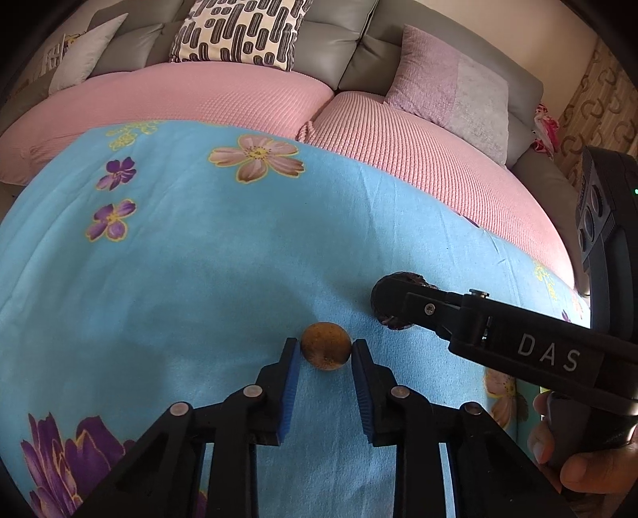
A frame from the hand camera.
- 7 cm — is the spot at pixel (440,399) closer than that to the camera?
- No.
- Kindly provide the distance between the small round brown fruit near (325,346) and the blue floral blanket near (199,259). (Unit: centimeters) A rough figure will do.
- 9 cm.
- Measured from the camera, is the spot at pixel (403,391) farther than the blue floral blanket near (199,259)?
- No.
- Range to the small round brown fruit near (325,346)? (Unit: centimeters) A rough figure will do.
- 12 cm.
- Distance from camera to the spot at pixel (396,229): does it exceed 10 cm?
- Yes.
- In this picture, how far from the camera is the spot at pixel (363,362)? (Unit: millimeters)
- 98 mm.
